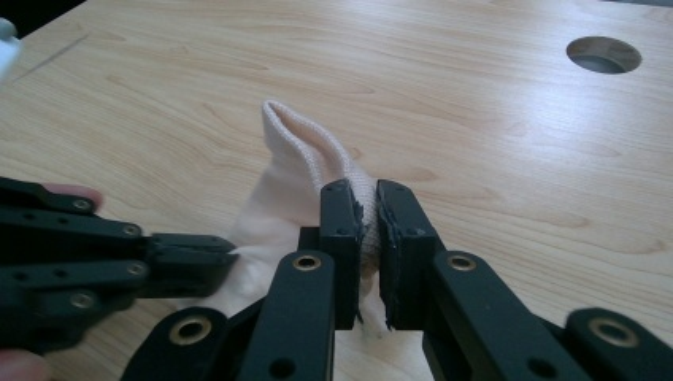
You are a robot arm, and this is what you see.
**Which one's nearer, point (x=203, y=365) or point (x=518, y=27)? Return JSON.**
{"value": "point (x=203, y=365)"}

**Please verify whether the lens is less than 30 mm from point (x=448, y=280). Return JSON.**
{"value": false}

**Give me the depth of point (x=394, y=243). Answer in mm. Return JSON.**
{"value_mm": 78}

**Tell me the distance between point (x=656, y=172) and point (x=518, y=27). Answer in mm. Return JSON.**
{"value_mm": 165}

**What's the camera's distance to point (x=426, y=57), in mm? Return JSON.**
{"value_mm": 283}

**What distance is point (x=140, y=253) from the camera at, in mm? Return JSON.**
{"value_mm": 144}

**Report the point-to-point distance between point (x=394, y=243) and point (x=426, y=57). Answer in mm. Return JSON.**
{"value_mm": 245}

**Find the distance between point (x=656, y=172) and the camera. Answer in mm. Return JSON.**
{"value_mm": 197}

